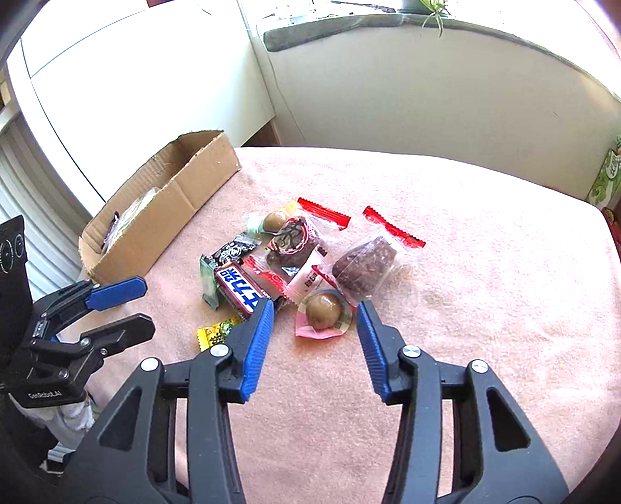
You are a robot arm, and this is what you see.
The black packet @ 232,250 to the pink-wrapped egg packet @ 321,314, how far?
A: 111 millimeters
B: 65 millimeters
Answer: A
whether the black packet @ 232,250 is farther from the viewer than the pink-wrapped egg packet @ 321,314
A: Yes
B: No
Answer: A
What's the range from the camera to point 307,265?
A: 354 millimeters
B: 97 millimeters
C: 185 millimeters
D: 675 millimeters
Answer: C
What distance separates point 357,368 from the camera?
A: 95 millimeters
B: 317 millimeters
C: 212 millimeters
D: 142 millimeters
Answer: D
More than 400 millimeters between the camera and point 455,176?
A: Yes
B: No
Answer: B
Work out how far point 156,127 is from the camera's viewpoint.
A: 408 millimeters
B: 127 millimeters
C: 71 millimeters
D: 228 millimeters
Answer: A
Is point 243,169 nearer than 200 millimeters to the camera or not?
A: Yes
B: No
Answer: B
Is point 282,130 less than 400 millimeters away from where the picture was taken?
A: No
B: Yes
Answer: A
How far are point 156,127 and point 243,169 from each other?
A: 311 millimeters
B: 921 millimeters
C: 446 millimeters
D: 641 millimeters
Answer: A
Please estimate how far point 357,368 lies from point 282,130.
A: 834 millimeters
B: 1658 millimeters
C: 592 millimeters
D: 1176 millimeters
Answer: A
